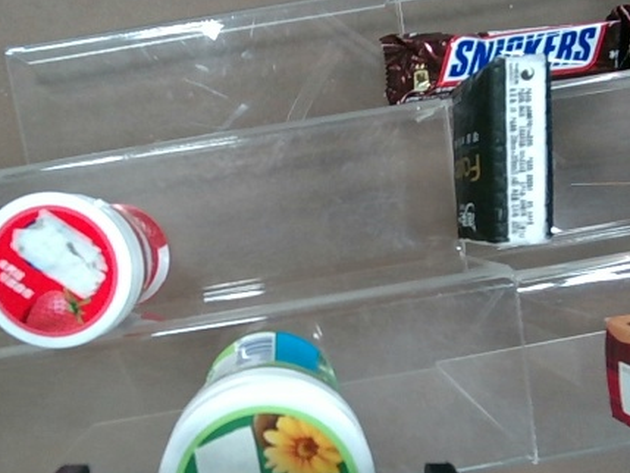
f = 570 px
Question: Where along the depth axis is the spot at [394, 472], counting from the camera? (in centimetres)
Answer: Looks like 22.6 cm.

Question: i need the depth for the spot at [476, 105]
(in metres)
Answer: The spot at [476, 105] sits about 0.243 m away.

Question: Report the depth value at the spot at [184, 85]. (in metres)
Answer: The camera is 0.359 m from the spot at [184, 85].

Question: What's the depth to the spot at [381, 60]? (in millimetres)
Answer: Its depth is about 367 mm.

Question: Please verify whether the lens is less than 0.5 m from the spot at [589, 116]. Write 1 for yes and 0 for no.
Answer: 1

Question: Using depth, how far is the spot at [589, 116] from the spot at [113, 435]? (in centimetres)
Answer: Somewhere around 32.3 cm.

